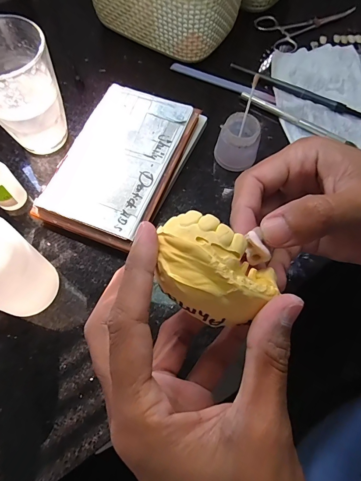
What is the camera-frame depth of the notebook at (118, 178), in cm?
29.0
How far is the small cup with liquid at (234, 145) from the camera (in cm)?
29.4
